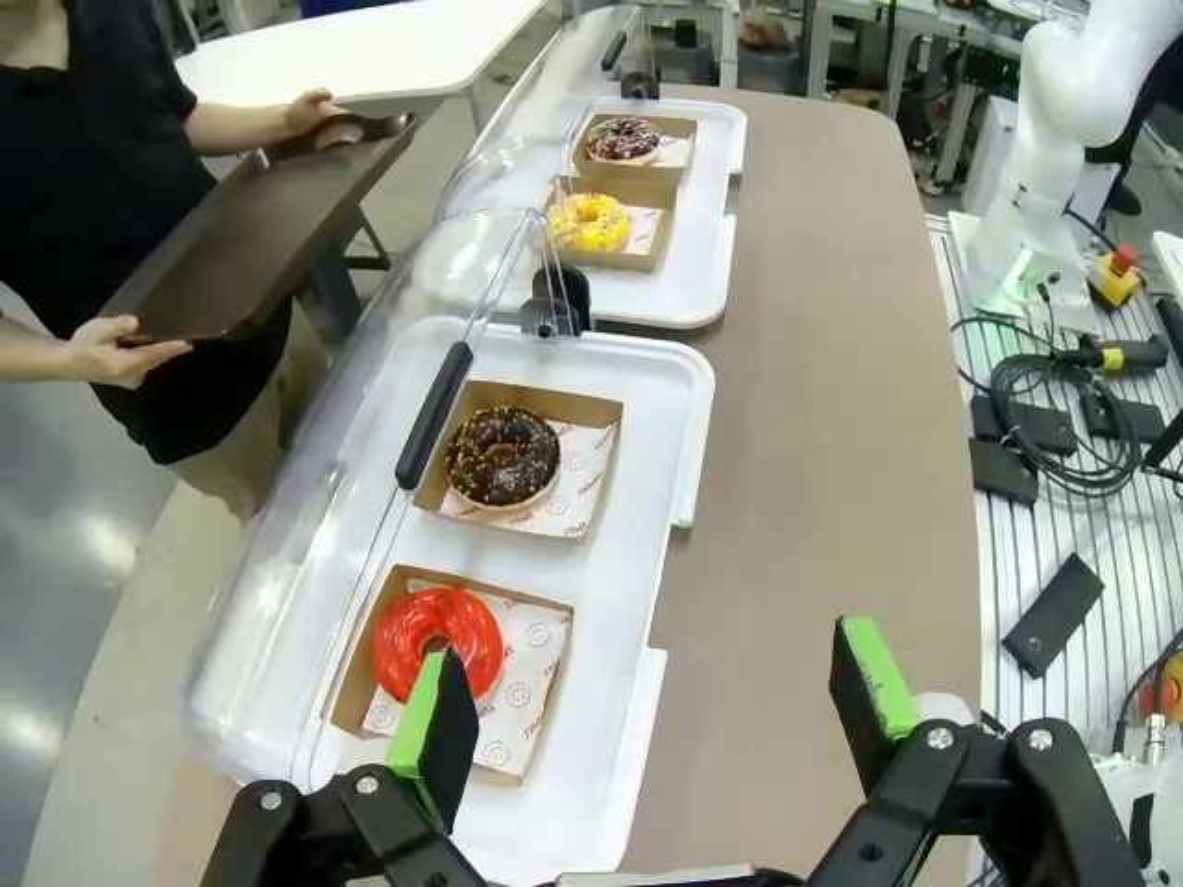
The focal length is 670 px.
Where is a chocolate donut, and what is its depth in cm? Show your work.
Position in the image: (503, 453)
Opposite edges: (446, 456), (559, 456)
Size in pixels = 559 − 446 = 113 px
Physical size ≈ 9.1 cm
Distance from the camera = focal length × physical size / size in pixels = 670 × 9.1 / 113 = 54.0 cm
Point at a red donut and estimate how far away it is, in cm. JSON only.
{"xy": [437, 618], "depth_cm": 45.0}
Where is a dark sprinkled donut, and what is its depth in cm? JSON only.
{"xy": [621, 137], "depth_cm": 77.5}
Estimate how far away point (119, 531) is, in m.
1.57
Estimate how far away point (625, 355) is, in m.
0.60
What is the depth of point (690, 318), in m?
0.61
